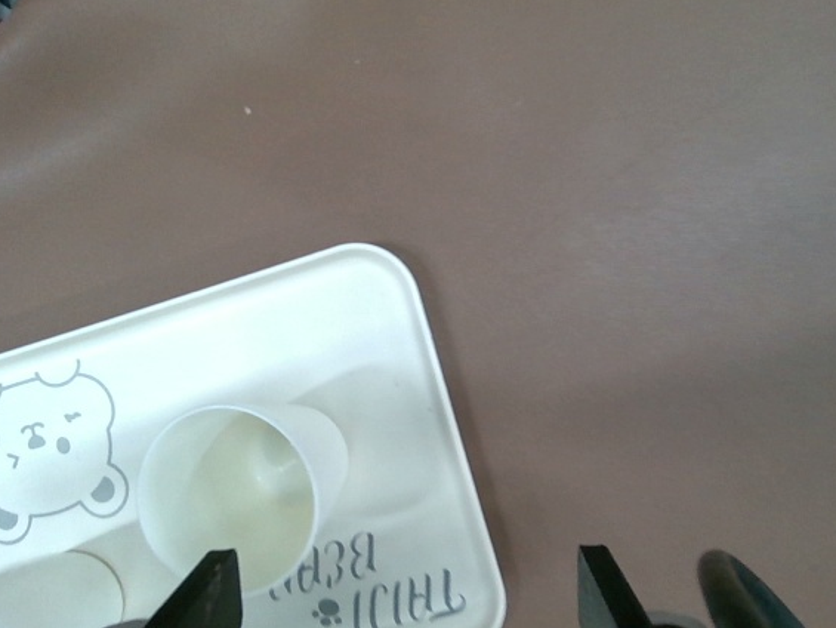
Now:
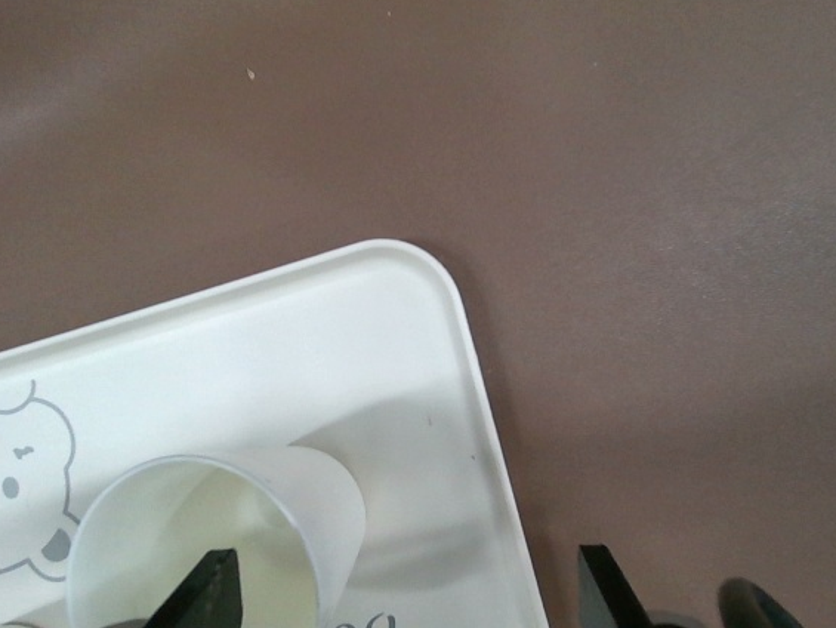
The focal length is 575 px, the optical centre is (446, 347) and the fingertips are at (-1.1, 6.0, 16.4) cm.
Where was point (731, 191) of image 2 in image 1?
[622, 202]
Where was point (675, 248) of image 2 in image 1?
[580, 245]
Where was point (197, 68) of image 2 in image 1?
[203, 106]
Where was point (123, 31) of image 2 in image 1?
[140, 77]
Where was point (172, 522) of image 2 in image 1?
[203, 462]
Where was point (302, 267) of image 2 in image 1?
[292, 266]
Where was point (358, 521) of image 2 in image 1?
[342, 461]
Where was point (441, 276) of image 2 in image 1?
[402, 271]
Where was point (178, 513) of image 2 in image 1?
[207, 455]
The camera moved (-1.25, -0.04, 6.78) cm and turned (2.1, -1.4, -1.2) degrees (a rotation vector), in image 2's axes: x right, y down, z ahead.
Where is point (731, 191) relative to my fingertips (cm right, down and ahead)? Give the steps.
Same point in image 1: (622, 202)
Lens distortion: small
Corrected for the turn = (622, 202) rotated by (-2.1, 1.4, 1.2) degrees = (639, 227)
Disparity in x = 639 - 731 = -92 px
Pixels from centre = 639 - 446 = 193 px
Depth = (focal length × move right - pixels from centre × move ahead) / disparity = (575 × (-1.25) - 193 × 6.78) / (-92) = (-718.75 - 1308.54) / (-92) = -2027.29 / (-92) = 22.0 cm
Right of the camera = (x - centre x) × depth / focal length = (731 - 446) × 22.0 / 575 = 10.9 cm
Down from the camera = (y - centre y) × depth / focal length = (191 - 347) × 22.0 / 575 = -6.0 cm
Offset = (right, down, depth) - fingertips = (10.9, -6.0, 22.0) - (-1.1, 6.0, 16.4) = (12.0, -12.0, 5.6) cm
Between the fingers? no
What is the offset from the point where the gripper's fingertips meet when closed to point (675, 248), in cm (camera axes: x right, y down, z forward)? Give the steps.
Same point in image 1: (580, 245)
Lens distortion: small
Corrected for the turn = (580, 245) rotated by (-2.1, 1.4, 1.2) degrees = (596, 269)
Disparity in x = 596 - 675 = -79 px
Pixels from centre = 596 - 446 = 150 px
Depth = (focal length × move right - pixels from centre × move ahead) / disparity = (575 × (-1.25) - 150 × 6.78) / (-79) = (-718.75 - 1017) / (-79) = -1735.75 / (-79) = 22.0 cm
Right of the camera = (x - centre x) × depth / focal length = (675 - 446) × 22.0 / 575 = 8.8 cm
Down from the camera = (y - centre y) × depth / focal length = (248 - 347) × 22.0 / 575 = -3.8 cm
Offset = (right, down, depth) - fingertips = (8.8, -3.8, 22.0) - (-1.1, 6.0, 16.4) = (9.9, -9.8, 5.6) cm
Between the fingers? no
